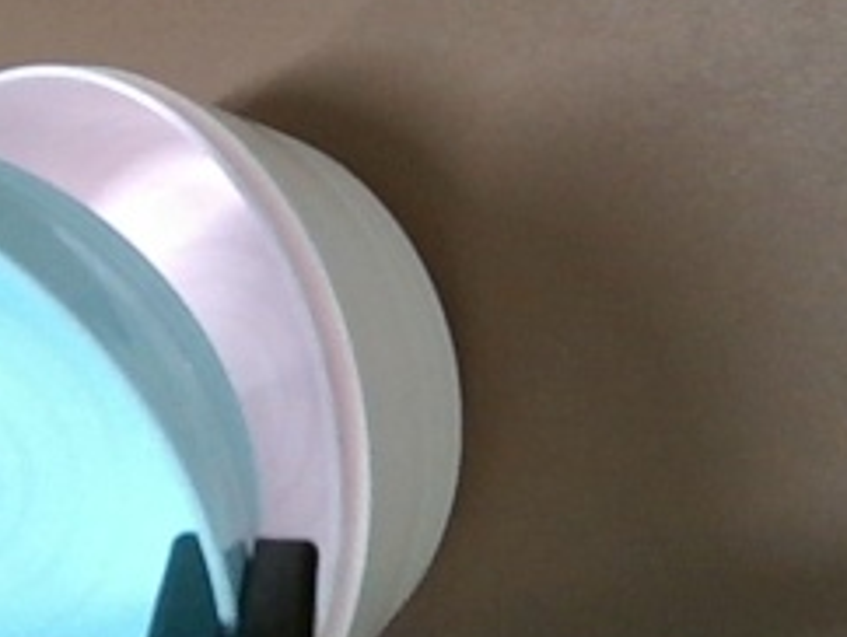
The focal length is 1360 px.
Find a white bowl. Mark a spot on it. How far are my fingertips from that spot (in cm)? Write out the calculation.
Where the fingertips would meet: at (252, 621), depth ≈ 16.4 cm
White bowl: at (397, 330), depth ≈ 22.0 cm
Ahead = object depth - fingertip depth = 22.0 - 16.4 = 5.6 cm
Right of the fingertips ≈ 2.0 cm
Down from the fingertips ≈ -2.7 cm
Distance = sqrt(ahead^2 + right^2 + down^2) = sqrt(5.6^2 + 2.0^2 + (-2.7)^2) = 6.5 cm
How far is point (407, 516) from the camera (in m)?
0.214
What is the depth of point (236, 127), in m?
0.232
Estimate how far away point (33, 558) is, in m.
0.195
